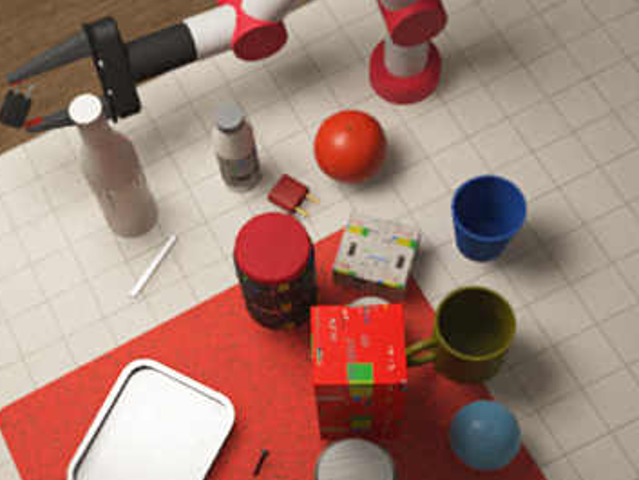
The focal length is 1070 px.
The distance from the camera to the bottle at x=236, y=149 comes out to 112.2 cm.
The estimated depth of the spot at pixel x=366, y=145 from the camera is 115.2 cm.
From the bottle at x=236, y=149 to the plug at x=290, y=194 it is 9.6 cm.
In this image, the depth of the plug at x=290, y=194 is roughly 118.8 cm.
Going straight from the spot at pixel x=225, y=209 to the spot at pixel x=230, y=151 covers 10.0 cm.
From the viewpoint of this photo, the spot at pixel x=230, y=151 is 112.4 cm away.
